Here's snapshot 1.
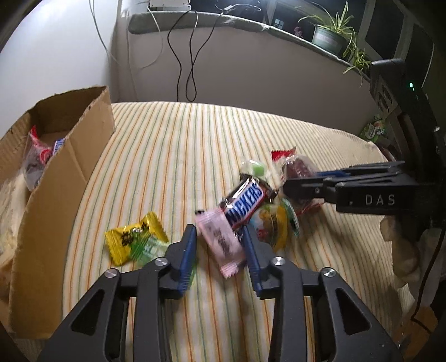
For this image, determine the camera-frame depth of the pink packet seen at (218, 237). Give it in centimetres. 11.3 cm
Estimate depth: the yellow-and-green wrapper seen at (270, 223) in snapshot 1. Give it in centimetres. 12.6 cm
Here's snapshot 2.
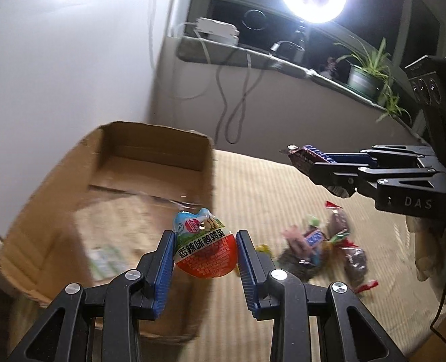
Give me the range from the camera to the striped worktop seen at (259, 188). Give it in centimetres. 32.8 cm
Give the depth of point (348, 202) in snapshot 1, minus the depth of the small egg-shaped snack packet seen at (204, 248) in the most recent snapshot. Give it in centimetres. -2.8 cm
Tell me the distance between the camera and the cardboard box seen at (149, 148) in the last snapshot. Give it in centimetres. 29.8 cm
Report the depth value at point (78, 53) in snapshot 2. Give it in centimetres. 16.7 cm
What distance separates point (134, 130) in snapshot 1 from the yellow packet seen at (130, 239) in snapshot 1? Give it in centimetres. 14.7 cm
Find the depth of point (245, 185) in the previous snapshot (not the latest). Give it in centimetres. 14.7 cm
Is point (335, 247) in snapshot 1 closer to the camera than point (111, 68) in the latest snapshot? yes
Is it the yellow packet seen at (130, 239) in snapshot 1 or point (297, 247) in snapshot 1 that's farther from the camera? point (297, 247) in snapshot 1
